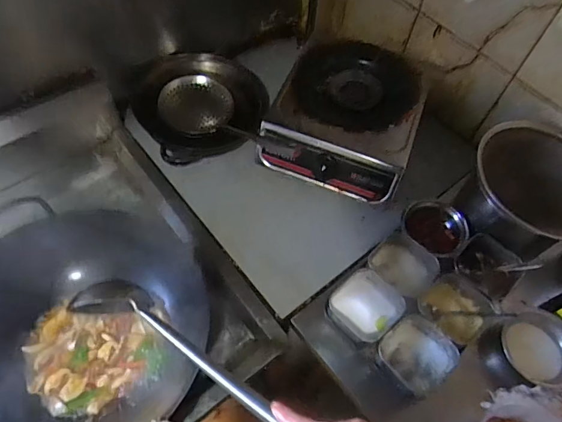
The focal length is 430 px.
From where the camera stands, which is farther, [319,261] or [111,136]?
[111,136]

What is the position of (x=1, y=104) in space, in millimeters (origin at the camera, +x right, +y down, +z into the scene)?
(-542, -207, 832)

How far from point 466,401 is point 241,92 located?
0.77m

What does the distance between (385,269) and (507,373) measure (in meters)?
0.26

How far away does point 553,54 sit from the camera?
2.785 ft

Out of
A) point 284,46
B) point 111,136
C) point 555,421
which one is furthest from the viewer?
point 284,46

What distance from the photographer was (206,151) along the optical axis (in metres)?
0.94

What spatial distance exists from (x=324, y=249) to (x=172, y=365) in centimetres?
34.8

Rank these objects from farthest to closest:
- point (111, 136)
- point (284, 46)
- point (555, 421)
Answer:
1. point (284, 46)
2. point (111, 136)
3. point (555, 421)

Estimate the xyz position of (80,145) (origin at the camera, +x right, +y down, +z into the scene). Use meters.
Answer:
(-0.424, -0.139, 0.907)

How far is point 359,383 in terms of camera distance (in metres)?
0.74

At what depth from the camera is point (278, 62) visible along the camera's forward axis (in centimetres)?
112.9

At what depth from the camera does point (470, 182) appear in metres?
0.93

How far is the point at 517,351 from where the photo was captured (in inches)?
31.08

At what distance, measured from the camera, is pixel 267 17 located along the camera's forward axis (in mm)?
1114

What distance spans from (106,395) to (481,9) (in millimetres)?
996

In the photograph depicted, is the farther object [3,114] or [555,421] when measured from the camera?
[3,114]

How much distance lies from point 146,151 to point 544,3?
829mm

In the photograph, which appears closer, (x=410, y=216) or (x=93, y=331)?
(x=93, y=331)

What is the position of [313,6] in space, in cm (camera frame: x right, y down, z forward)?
(8.4, -53.7, 112.5)

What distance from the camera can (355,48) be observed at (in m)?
0.96

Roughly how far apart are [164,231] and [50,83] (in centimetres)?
41.1

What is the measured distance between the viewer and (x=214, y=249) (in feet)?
2.68
